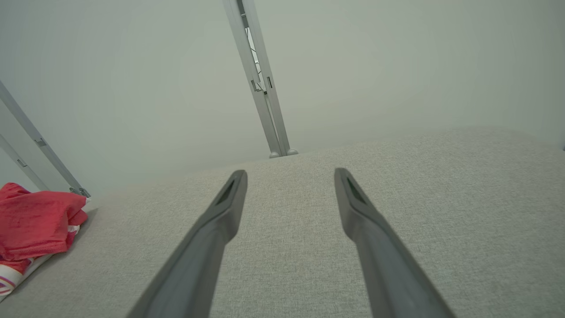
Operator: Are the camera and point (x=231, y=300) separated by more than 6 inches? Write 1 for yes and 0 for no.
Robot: 1
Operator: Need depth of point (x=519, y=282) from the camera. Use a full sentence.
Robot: The z-distance from the camera to point (x=519, y=282) is 7.0 inches.
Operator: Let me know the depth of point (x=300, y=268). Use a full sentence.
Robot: The distance from the camera to point (x=300, y=268) comes out to 9.4 inches.
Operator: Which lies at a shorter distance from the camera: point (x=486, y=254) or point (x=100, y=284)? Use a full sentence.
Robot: In the comparison between point (x=486, y=254) and point (x=100, y=284), the closer to the camera is point (x=486, y=254).
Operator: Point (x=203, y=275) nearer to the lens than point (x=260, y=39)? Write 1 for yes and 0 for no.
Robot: 1
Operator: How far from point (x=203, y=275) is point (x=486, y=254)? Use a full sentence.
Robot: Taking depth into account, point (x=486, y=254) and point (x=203, y=275) are 10.5 inches apart.
